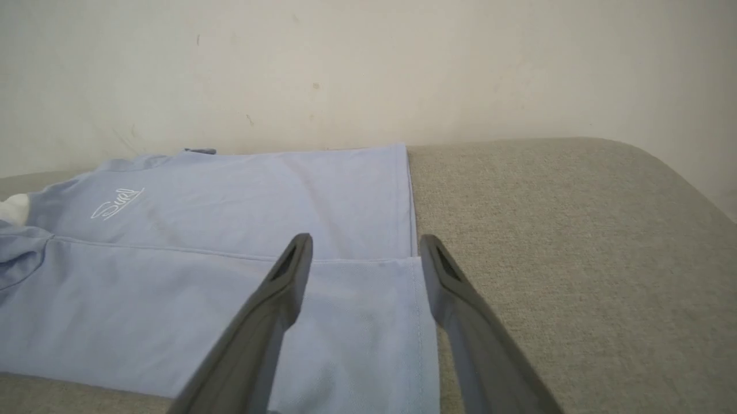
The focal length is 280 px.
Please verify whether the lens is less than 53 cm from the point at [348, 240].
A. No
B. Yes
B
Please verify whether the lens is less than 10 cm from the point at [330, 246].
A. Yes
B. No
B
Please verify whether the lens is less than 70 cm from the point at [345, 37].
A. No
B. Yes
B
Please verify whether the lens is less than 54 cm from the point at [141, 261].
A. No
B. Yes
B
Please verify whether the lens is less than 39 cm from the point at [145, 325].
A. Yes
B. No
A
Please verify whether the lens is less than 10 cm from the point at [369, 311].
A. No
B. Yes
A
